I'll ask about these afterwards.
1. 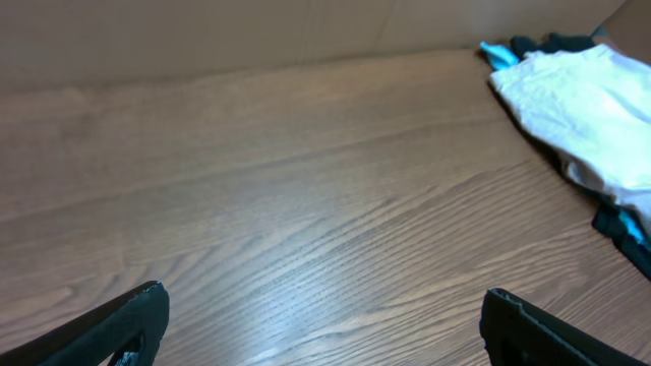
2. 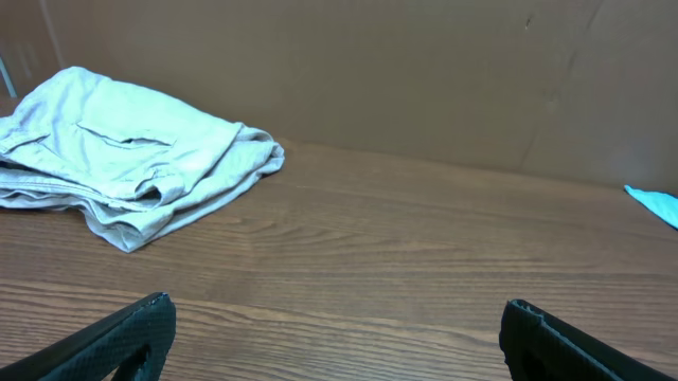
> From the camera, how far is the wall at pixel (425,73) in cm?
approximately 55.2 cm
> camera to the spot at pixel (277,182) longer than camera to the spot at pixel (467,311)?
yes
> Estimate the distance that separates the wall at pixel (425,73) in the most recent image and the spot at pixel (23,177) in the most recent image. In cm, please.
approximately 53.0 cm
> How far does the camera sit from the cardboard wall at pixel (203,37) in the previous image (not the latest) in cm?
approximately 41.7 cm
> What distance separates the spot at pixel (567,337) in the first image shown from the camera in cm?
approximately 6.5 cm
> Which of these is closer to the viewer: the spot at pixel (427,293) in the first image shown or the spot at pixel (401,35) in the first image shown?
the spot at pixel (427,293) in the first image shown
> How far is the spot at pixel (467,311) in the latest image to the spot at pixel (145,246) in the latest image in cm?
approximately 31.8 cm
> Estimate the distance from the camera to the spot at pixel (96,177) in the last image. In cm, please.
approximately 36.8 cm
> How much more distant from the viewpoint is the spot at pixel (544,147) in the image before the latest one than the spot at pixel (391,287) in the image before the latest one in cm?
approximately 17.6 cm
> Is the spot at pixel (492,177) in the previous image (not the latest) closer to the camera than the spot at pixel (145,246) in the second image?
no
